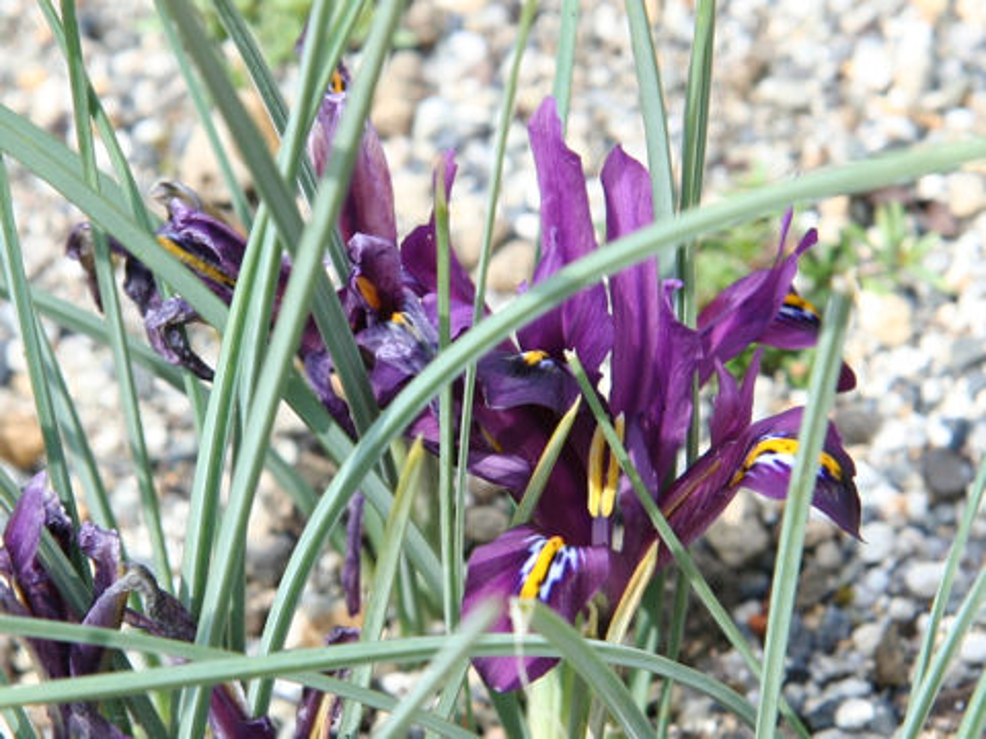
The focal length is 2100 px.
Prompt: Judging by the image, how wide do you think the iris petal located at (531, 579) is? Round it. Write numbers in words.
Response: Two centimetres

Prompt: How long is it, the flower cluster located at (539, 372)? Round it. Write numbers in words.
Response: Thirteen centimetres

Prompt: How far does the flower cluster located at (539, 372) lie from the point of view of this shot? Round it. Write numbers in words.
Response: Thirty-one centimetres

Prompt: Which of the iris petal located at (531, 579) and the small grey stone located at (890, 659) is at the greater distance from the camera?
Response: The small grey stone

